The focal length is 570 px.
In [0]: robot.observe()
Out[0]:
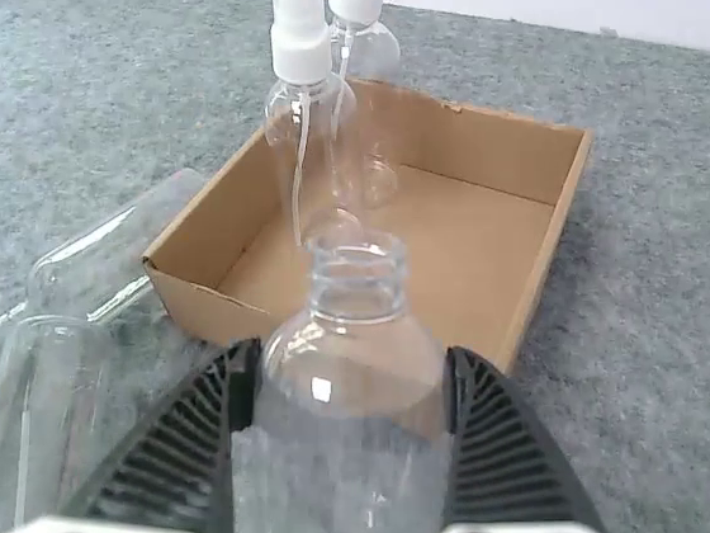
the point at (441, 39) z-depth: 436 millimeters
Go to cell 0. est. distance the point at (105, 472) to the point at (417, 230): 236 millimeters
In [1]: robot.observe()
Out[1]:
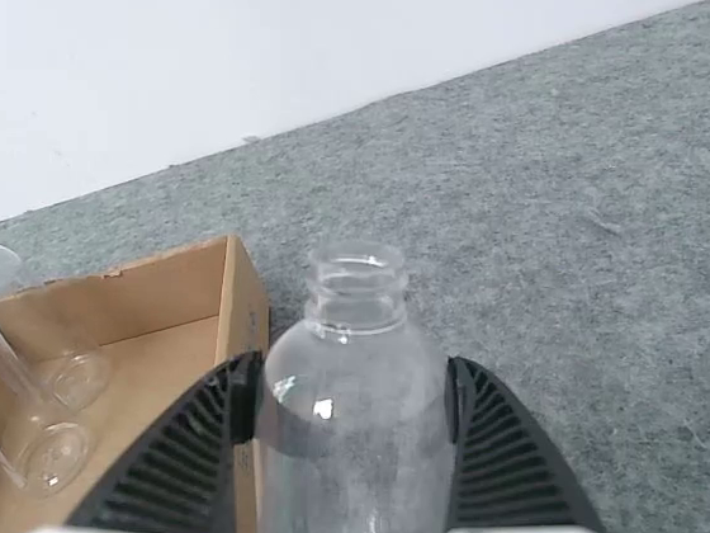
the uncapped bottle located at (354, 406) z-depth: 111 millimeters
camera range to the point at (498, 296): 295 millimeters
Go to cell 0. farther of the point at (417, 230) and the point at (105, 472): The point at (417, 230)
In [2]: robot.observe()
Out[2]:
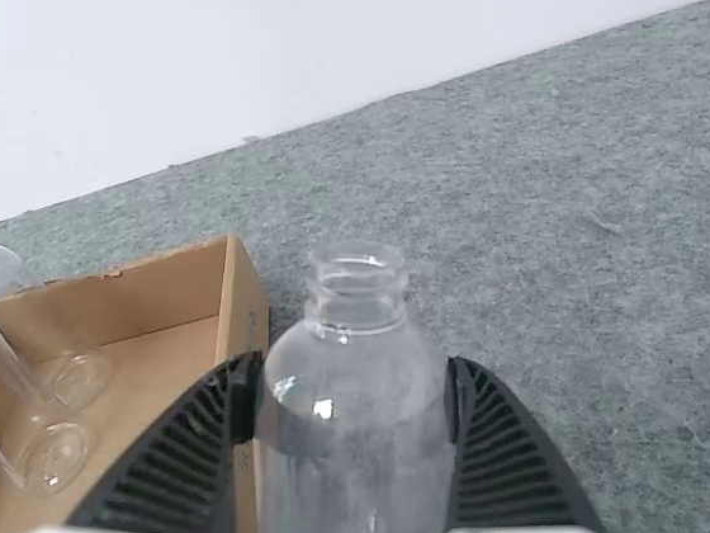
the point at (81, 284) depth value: 307 millimeters
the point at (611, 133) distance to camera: 369 millimeters
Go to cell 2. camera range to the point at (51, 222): 463 millimeters
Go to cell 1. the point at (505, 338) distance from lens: 275 millimeters
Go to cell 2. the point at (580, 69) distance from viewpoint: 436 millimeters
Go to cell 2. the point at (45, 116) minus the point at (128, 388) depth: 129 millimeters
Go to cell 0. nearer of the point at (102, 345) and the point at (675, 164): The point at (102, 345)
